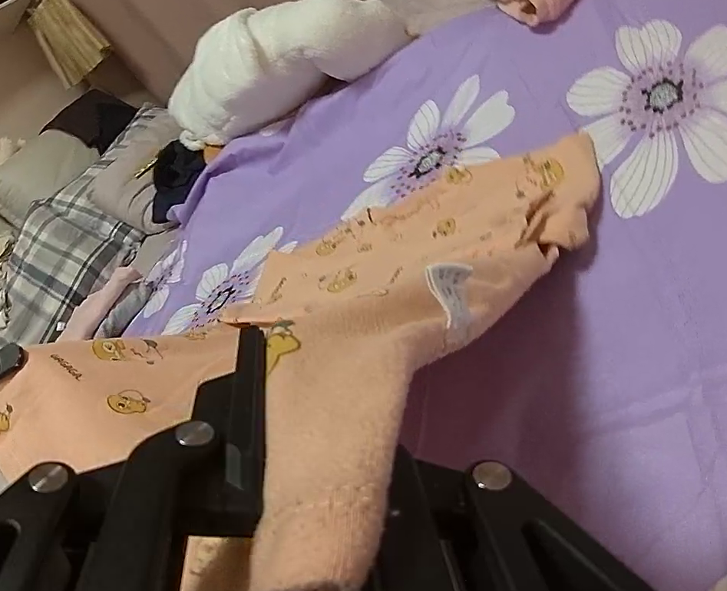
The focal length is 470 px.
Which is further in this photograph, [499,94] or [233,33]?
[233,33]

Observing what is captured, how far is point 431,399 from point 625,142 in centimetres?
26.3

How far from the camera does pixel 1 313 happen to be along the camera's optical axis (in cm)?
86.2

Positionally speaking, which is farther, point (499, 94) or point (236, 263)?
point (236, 263)

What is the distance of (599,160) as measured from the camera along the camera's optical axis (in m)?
0.352

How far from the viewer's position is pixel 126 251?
1.127 metres

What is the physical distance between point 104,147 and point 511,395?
1.571 metres

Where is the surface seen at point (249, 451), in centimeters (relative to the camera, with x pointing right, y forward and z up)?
(-2.0, 8.4, -3.0)

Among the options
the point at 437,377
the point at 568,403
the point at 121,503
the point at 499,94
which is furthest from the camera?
the point at 499,94

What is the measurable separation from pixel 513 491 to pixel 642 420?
0.182 metres

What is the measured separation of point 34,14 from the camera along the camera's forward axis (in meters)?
1.306

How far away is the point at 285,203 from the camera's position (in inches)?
28.69

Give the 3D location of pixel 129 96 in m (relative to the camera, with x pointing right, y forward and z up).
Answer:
(-0.986, 1.692, 0.839)

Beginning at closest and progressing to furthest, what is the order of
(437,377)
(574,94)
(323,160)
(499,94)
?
1. (437,377)
2. (574,94)
3. (499,94)
4. (323,160)

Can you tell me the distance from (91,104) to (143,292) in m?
1.146

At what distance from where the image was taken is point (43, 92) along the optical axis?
147.2 centimetres

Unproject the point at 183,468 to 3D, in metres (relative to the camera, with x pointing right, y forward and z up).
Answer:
(-0.031, 0.076, -0.032)

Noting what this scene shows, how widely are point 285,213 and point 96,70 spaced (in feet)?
5.199

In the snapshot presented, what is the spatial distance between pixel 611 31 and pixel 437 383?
42.4cm

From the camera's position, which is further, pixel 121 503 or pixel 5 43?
pixel 5 43

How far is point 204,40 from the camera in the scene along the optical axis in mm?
739

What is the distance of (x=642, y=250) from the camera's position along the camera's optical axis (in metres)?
0.276

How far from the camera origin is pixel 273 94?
2.378 feet
